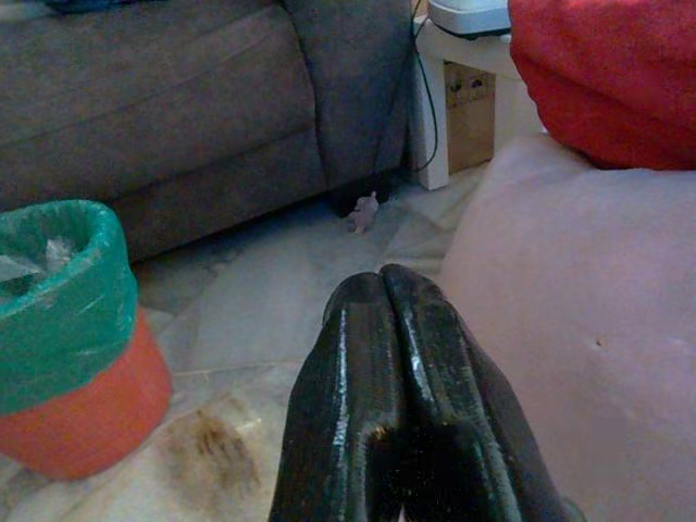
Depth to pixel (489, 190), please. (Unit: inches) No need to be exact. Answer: About 17 inches
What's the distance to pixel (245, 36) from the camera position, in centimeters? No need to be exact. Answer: About 68 centimeters
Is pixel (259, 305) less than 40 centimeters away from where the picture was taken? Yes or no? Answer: No
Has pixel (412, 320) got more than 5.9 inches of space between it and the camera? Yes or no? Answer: No
